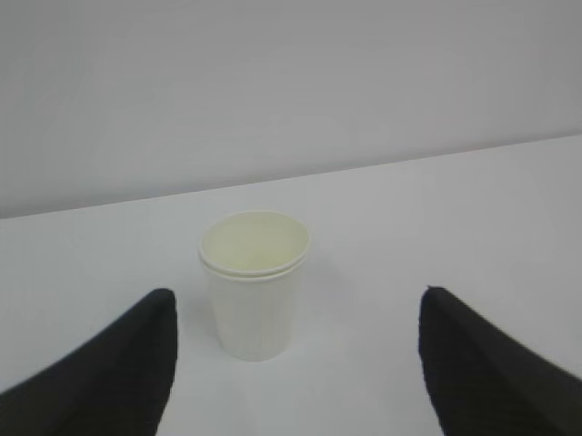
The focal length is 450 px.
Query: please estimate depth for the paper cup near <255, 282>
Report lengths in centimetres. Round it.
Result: About 27 centimetres.
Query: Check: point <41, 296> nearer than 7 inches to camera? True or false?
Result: false
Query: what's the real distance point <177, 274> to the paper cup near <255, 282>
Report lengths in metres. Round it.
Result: About 0.15 metres, straight-line.
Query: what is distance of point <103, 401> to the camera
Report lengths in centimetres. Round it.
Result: Around 8 centimetres.
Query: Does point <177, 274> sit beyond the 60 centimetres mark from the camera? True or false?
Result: false
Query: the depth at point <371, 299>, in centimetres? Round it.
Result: About 37 centimetres from the camera.
